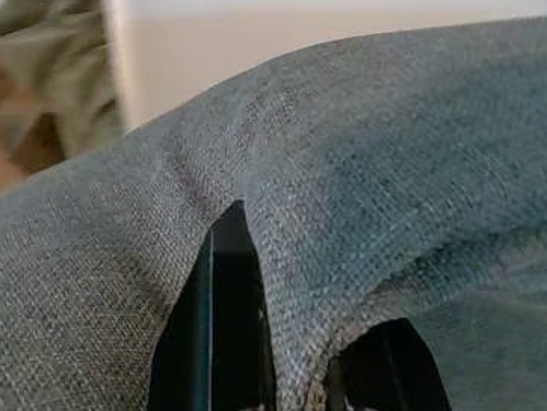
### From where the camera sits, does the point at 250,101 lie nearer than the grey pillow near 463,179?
no

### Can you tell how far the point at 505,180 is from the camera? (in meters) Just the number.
0.075

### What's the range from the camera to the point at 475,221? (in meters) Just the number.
0.073

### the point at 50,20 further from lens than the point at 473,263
yes

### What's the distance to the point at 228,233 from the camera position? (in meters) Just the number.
0.081

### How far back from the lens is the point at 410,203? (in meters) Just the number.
0.073

